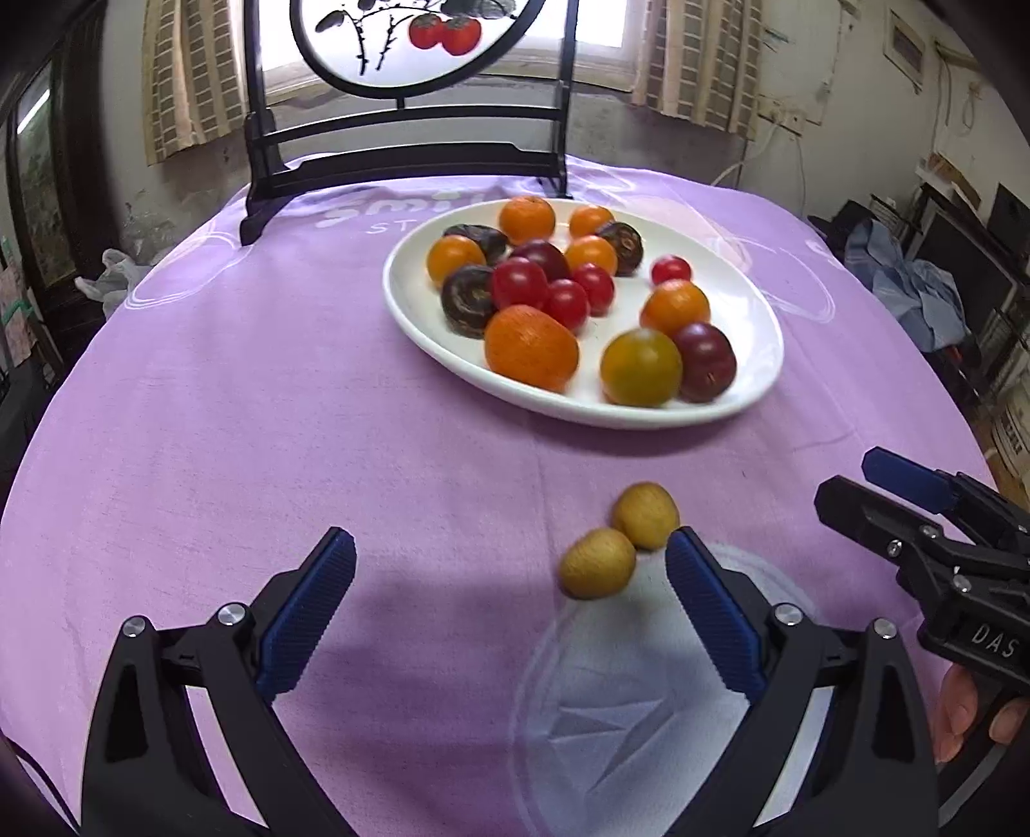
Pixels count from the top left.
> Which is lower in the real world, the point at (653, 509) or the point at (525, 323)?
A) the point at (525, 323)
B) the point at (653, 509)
B) the point at (653, 509)
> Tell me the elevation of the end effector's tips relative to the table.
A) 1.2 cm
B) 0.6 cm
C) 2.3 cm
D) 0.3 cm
C) 2.3 cm
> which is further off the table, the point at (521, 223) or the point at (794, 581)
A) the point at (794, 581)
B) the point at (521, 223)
B) the point at (521, 223)
